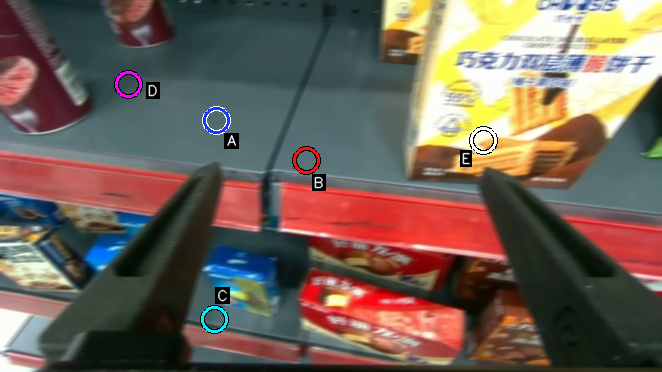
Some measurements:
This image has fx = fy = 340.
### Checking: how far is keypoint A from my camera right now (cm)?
30.9

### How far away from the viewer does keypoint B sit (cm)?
27.3

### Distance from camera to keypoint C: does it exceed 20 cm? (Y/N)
Y.

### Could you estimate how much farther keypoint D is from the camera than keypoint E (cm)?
12.9

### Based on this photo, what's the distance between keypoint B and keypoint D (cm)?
22.2

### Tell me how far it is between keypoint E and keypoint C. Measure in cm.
56.6

